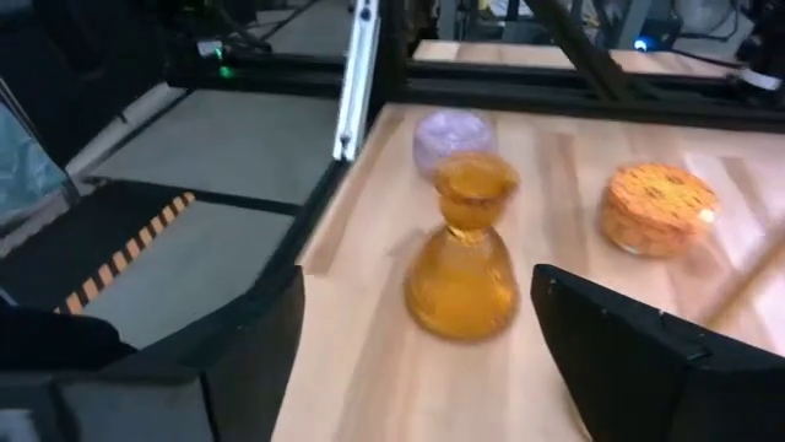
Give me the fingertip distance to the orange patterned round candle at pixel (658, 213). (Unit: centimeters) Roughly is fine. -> 20 centimeters in a straight line.
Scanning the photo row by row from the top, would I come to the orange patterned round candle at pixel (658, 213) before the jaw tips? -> Yes.
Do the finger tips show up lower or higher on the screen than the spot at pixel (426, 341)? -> The finger tips are higher in the frame.
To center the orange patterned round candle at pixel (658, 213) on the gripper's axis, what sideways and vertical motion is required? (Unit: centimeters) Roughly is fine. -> It's 15 centimeters to the right and 2 centimeters down.
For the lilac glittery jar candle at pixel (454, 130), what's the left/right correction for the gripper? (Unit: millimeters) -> 39 millimeters to the right, roughly.
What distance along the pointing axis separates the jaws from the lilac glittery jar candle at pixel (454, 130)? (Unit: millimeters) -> Approximately 218 millimeters.
